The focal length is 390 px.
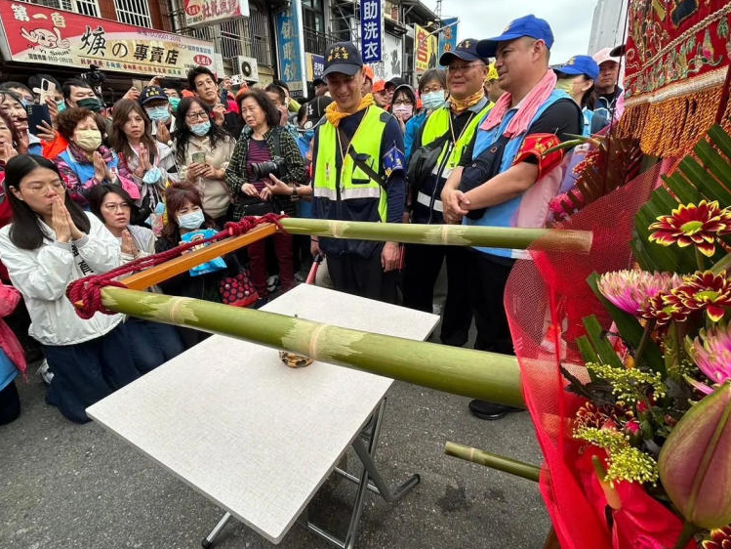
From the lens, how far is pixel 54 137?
3.29 meters

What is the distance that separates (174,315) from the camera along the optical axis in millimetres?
838

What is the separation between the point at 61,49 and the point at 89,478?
8686 mm

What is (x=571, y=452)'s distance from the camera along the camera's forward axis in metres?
0.58

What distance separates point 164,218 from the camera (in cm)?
313

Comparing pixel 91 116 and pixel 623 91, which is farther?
pixel 91 116

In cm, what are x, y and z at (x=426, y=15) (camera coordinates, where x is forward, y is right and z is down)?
(2512, 378, -1662)

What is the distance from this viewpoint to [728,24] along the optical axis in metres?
0.84

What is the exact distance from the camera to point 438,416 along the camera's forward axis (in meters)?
2.47

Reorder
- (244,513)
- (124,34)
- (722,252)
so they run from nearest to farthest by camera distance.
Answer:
(722,252)
(244,513)
(124,34)

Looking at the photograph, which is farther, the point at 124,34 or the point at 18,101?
the point at 124,34

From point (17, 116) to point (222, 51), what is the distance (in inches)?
404

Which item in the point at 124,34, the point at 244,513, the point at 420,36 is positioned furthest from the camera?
the point at 420,36

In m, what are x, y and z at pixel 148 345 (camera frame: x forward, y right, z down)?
(2.83, -1.62, 0.53)

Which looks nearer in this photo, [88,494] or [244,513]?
[244,513]

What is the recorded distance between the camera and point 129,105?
132 inches

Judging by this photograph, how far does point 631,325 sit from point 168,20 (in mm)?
13405

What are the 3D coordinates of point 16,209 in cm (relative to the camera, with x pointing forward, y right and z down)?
(206, -194, -36)

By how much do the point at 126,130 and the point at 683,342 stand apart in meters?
4.09

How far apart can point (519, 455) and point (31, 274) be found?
9.35 feet

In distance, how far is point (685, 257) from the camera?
580 millimetres

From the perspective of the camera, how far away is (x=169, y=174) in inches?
144

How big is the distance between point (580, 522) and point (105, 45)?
35.1ft
